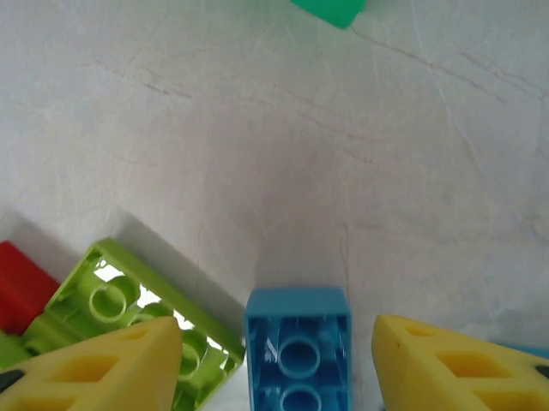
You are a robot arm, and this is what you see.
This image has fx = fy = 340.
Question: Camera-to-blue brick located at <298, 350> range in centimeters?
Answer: It's about 10.4 centimeters away.

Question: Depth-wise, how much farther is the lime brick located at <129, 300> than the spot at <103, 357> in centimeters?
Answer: It's 4.3 centimeters farther away.

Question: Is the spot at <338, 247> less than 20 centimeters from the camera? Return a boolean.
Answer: true

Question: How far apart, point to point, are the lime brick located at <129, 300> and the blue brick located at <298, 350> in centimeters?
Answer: They're about 5.8 centimeters apart.

